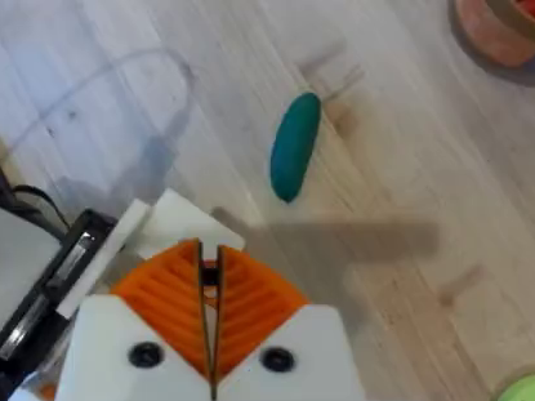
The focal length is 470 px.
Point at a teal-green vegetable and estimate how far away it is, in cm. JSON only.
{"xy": [294, 145], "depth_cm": 38.3}
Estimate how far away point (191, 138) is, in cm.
42.7
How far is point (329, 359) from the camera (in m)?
0.135
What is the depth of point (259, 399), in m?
0.120
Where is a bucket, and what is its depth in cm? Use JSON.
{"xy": [527, 32], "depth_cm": 31.1}
